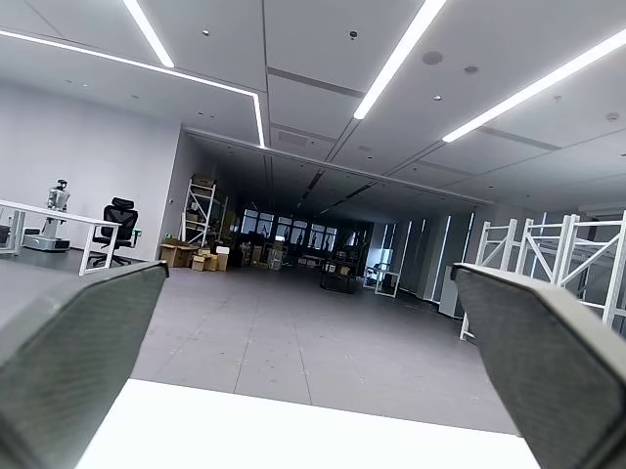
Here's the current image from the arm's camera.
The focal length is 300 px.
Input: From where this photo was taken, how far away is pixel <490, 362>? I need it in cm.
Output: ~7.4 cm
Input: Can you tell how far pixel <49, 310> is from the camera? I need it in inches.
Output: ~2.0 in
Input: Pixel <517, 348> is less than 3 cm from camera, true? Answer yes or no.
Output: no
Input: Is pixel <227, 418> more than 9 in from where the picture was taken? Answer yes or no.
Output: yes
